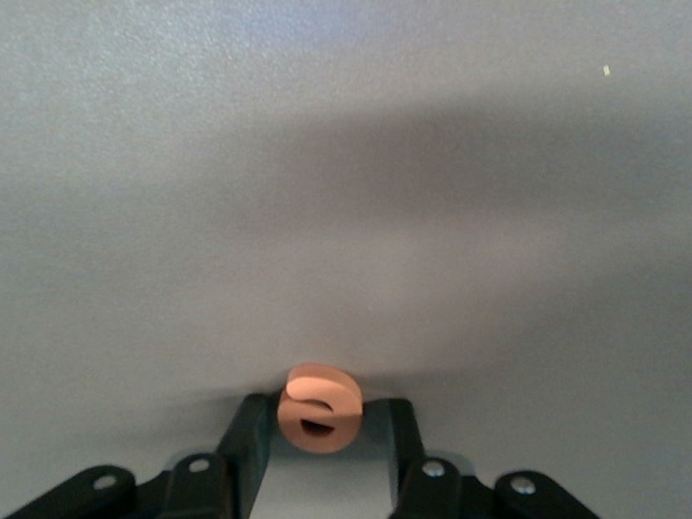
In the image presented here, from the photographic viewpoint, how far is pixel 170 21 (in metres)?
0.13

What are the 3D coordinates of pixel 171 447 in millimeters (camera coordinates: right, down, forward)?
(-56, 61, 166)

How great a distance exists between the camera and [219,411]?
16.1 centimetres

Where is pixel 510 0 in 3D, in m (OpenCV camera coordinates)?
(0.041, -0.064, 0.120)

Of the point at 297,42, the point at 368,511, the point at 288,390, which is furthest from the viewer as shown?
the point at 368,511

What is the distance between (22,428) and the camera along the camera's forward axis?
16.6 cm

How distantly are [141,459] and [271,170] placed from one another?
0.346 feet

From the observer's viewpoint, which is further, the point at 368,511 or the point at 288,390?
the point at 368,511

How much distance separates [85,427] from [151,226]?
0.07 meters

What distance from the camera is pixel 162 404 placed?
0.16 metres

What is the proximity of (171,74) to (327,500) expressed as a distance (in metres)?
0.14

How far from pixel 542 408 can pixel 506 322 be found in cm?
3.2

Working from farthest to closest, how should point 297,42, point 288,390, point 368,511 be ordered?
point 368,511 → point 288,390 → point 297,42

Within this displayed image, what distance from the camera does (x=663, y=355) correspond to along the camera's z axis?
147 mm

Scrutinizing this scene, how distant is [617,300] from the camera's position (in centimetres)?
14.2

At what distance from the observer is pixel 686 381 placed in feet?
0.49

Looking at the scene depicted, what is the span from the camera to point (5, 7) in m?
0.13

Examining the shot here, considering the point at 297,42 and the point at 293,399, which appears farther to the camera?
the point at 293,399

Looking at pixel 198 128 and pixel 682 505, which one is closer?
pixel 198 128

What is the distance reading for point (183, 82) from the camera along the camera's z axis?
131 millimetres

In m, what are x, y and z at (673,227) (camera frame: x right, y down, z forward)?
(0.090, -0.009, 0.135)

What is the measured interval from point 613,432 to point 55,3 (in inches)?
7.84
